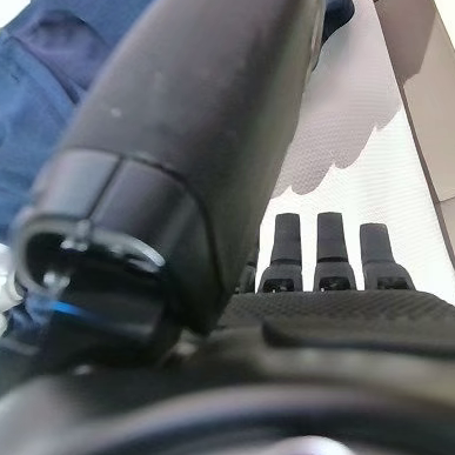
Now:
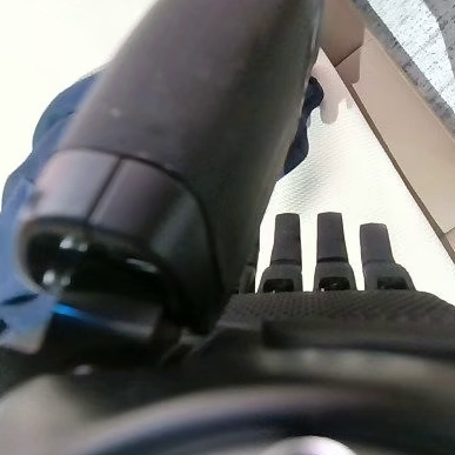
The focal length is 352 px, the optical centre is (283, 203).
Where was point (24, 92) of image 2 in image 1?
out of view
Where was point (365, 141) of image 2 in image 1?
[384, 87]
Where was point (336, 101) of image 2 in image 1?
[366, 37]
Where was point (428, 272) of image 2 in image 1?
[413, 234]
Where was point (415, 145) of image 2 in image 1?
[436, 106]
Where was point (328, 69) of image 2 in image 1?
[365, 1]
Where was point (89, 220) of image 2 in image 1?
on the gripper
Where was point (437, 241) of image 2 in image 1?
[431, 207]
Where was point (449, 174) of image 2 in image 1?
out of view
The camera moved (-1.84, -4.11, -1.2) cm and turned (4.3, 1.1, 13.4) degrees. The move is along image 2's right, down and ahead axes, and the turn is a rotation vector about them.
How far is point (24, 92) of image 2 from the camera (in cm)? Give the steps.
Match in image 1: out of view, so can't triangulate
Depth by eye ≈ 35.2 cm
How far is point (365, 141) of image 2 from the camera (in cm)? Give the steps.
Match in image 1: (384, 87)
Lens distortion: small
With the camera's turn undone = (384, 87) rotated by (-4.3, -1.1, -13.4) degrees = (349, 97)
Parallax in y = 97 - 141 = -44 px
Pixels from centre = 97 - 203 = -106 px
Depth = (focal length × move down - pixels from centre × move ahead) / parallax = (352 × (-4.11) - (-106) × (-1.2)) / (-44) = (-1446.72 - 127.2) / (-44) = -1573.92 / (-44) = 35.8 cm
